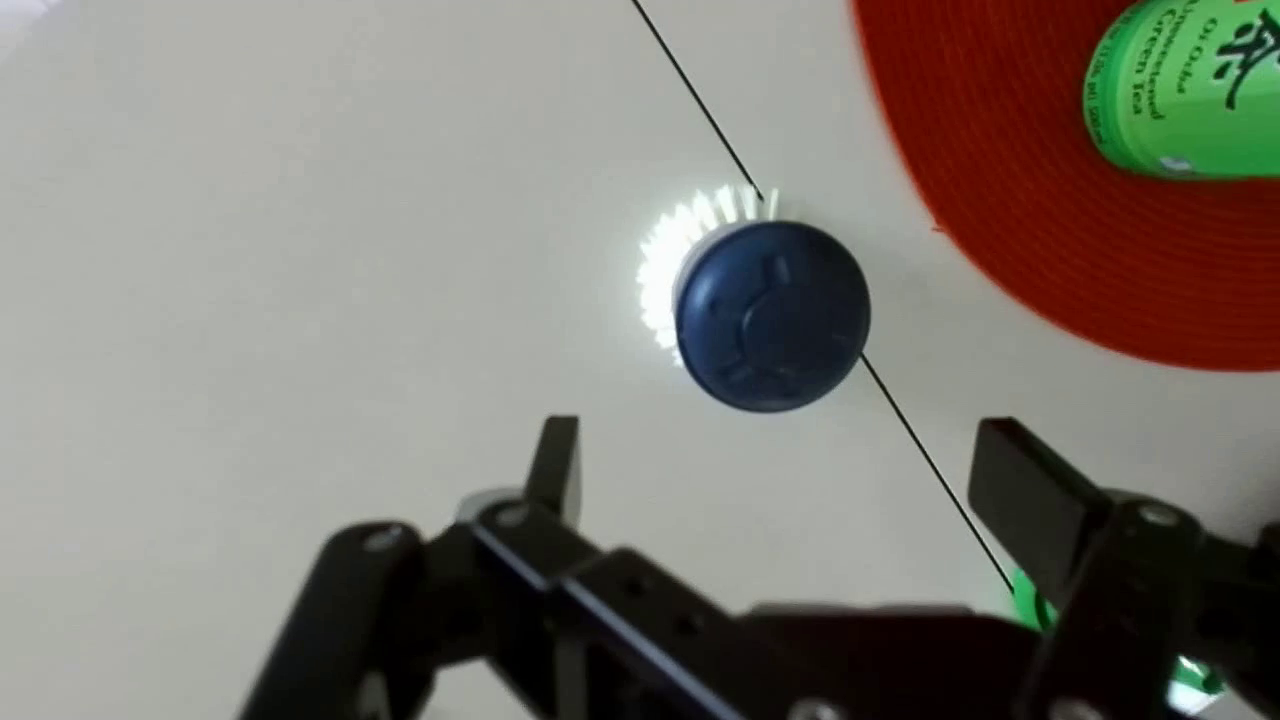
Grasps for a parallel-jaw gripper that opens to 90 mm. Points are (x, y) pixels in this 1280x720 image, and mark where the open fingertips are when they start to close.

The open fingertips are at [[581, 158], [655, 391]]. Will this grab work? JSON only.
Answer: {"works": false, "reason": "slips"}

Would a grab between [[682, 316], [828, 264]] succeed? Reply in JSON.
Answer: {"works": false, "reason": "too_narrow"}

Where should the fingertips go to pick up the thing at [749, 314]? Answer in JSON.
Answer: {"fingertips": [[671, 397], [851, 212]]}

